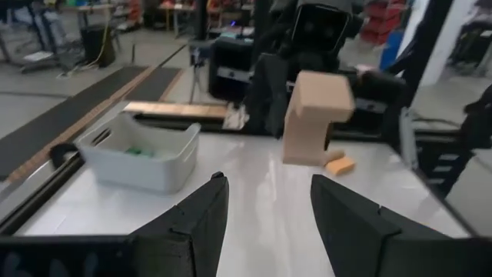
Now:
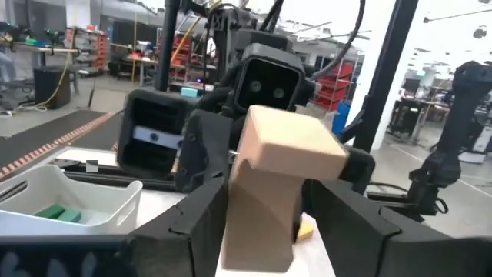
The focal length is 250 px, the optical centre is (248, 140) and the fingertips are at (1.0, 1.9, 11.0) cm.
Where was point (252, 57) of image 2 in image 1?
[305, 4]
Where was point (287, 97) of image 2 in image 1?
[335, 36]
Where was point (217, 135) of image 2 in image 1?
[277, 76]
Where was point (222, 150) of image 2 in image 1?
[281, 85]
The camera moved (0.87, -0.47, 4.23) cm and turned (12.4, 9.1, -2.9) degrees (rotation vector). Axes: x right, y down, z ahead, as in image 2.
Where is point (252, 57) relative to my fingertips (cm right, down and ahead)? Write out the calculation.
Match in image 1: (305, 4)
Lens distortion: small, but the shift is too small to rely on once the turn is undone
Depth by eye: about 18.0 cm
Right of the camera = (x - centre x) * depth / focal length = (252 - 248) * 18.0 / 250 = 0.3 cm
Down from the camera = (y - centre y) * depth / focal length = (57 - 140) * 18.0 / 250 = -6.0 cm
From the fingertips = (right, down, depth) - fingertips = (0.3, -6.0, 18.0) - (1.0, 1.9, 11.0) = (-0.7, -7.9, 7.0) cm
Would closing now pinch that exact spot? no
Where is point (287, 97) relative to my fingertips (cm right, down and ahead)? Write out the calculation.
Match in image 1: (335, 36)
Lens distortion: small
With the camera's turn undone = (335, 36) rotated by (-12.4, -9.1, 2.9) degrees = (292, 101)
Parallax in x = 292 - 287 = 5 px, too small to triangulate
Depth by eye: about 19.4 cm
Right of the camera = (x - centre x) * depth / focal length = (287 - 248) * 19.4 / 250 = 3.0 cm
Down from the camera = (y - centre y) * depth / focal length = (97 - 140) * 19.4 / 250 = -3.3 cm
From the fingertips = (right, down, depth) - fingertips = (3.0, -3.3, 19.4) - (1.0, 1.9, 11.0) = (2.0, -5.2, 8.4) cm
Would closing now pinch that exact spot? no
